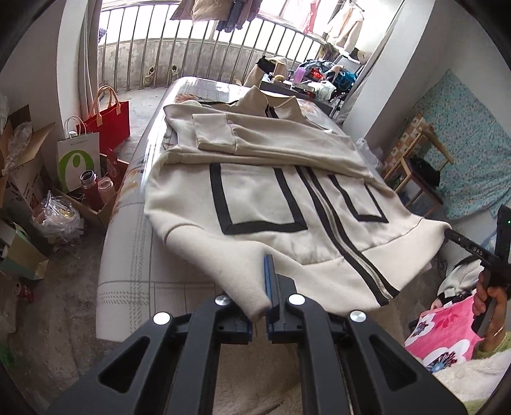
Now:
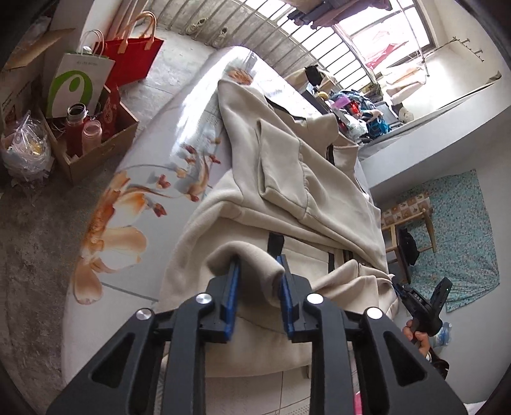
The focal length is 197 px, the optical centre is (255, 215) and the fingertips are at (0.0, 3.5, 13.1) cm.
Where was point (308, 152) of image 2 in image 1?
[236, 117]
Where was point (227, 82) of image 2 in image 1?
[168, 105]
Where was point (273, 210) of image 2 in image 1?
[209, 152]
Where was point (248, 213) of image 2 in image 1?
[187, 155]
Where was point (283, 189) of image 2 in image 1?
[213, 140]
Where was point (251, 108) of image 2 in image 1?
[188, 111]
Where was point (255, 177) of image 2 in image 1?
[193, 141]
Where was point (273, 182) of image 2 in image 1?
[203, 138]
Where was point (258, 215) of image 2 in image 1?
[195, 155]
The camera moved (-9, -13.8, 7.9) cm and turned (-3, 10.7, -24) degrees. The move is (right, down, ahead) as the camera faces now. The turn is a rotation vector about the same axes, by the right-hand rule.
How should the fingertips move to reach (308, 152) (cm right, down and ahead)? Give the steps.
In image 1: (236, 117)
Lens distortion: small
With the camera's turn undone = (236, 117) rotated by (3, -10.7, 24) degrees = (244, 95)
Shift in x = 244 − 308 = -64 px
Pixels from centre = 244 − 255 = -11 px
Depth = (focal length × move right − pixels from centre × move ahead) / shift = (197 × (-9) − (-11) × 7.9) / (-64) = (-1773 − (-86.9)) / (-64) = -1686.1 / (-64) = 26.3 cm
Right of the camera ≈ 7.5 cm
Down from the camera ≈ -8.9 cm
From the fingertips = (right, down, depth) − fingertips = (7.5, -8.9, 26.3) − (0.0, 3.5, 13.1) = (7.5, -12.4, 13.2) cm
Between the fingers? no
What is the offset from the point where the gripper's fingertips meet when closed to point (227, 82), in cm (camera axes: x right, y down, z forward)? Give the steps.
In image 1: (168, 105)
Lens distortion: too large to triangulate
Depth ≈ 21.5 cm
Right of the camera ≈ -3.6 cm
Down from the camera ≈ -17.6 cm
From the fingertips = (right, down, depth) − fingertips = (-3.6, -17.6, 21.5) − (0.0, 3.5, 13.1) = (-3.6, -21.1, 8.4) cm
Between the fingers? no
